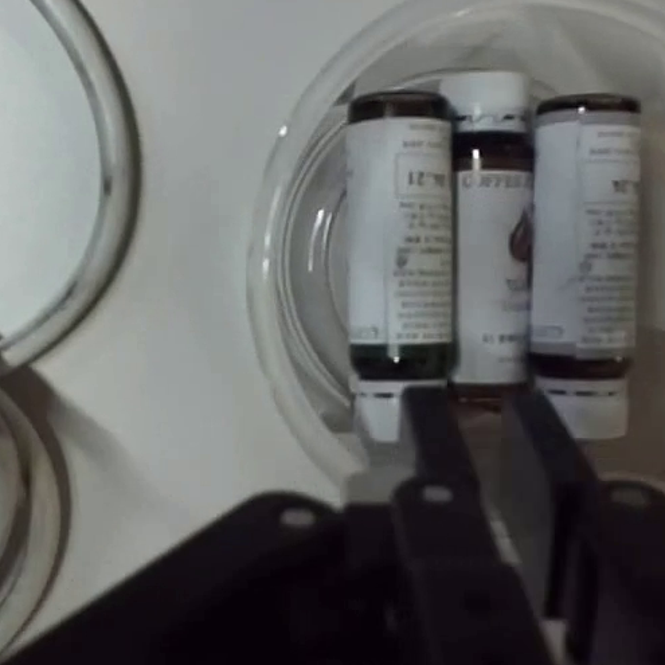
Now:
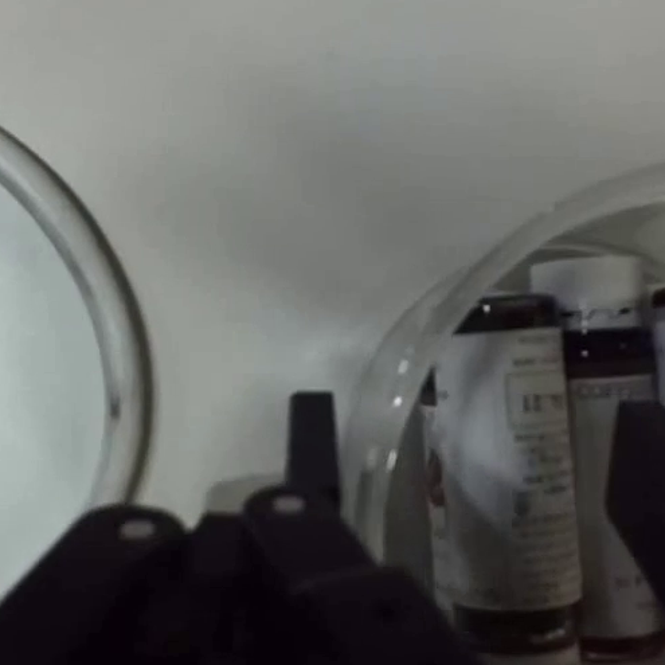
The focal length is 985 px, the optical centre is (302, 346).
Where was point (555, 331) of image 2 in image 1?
[444, 123]
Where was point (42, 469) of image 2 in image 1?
[48, 235]
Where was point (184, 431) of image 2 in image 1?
[165, 213]
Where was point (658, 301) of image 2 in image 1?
[540, 111]
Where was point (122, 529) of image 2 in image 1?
on the gripper
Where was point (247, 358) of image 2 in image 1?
[220, 155]
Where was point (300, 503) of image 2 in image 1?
on the gripper
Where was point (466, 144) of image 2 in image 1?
out of view
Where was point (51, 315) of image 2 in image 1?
[60, 107]
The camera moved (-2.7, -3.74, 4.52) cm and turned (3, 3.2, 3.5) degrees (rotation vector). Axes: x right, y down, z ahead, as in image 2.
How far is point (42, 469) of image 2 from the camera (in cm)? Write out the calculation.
In image 1: (48, 235)
Lens distortion: small
With the camera's turn undone = (48, 235) rotated by (-3, -3.2, -3.5) degrees = (-15, 303)
Parallax in y = 303 - 469 = -166 px
Pixels from centre = 303 - 346 = -43 px
Depth = (focal length × move down - pixels from centre × move ahead) / parallax = (985 × (-3.74) - (-43) × 4.52) / (-166) = (-3683.9 - (-194.36)) / (-166) = -3489.54 / (-166) = 21.0 cm
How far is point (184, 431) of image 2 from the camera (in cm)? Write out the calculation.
In image 1: (165, 213)
Lens distortion: small
With the camera's turn undone = (165, 213) rotated by (-3, -3.2, -3.5) degrees = (103, 274)
Parallax in y = 274 - 431 = -157 px
Pixels from centre = 274 - 346 = -72 px
Depth = (focal length × move down - pixels from centre × move ahead) / parallax = (985 × (-3.74) - (-72) × 4.52) / (-157) = (-3683.9 - (-325.44)) / (-157) = -3358.46 / (-157) = 21.4 cm
